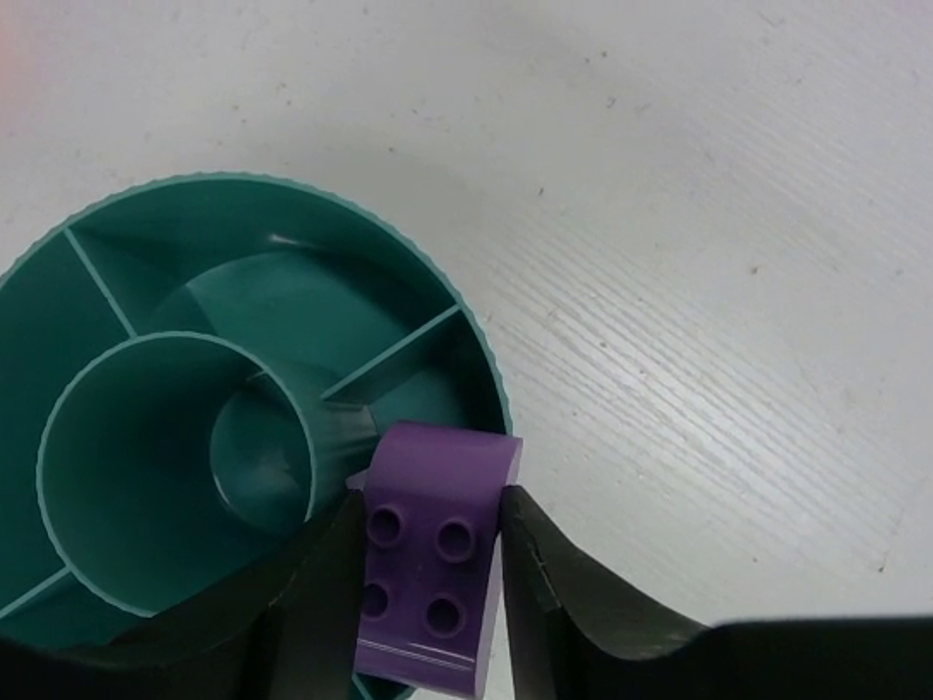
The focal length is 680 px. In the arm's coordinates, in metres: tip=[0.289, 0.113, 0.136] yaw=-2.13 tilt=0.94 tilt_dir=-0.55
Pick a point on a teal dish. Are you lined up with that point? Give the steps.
Teal dish: pixel (9, 343)
Spot straight below the gripper: (434, 504)
Error right in the picture ~ -0.121 m
Error up in the picture ~ 0.044 m
Picture right, in the arm's axes = (cos(yaw), sin(yaw)) = (cos(-2.13), sin(-2.13)) = (-0.531, -0.848)
Picture up, in the arm's axes = (-sin(yaw), cos(yaw)) = (0.848, -0.531)
Move = error right * picture right + error up * picture up = -0.121 * (-0.531, -0.848) + 0.044 * (0.848, -0.531) = (0.102, 0.079) m
Goal = tip + move = (0.289, 0.113) + (0.102, 0.079) = (0.391, 0.192) m
Distance to move = sqrt(0.102**2 + 0.079**2) = 0.129 m
Lined up (within 0.02 m)? 0.129 >= 0.02, so no
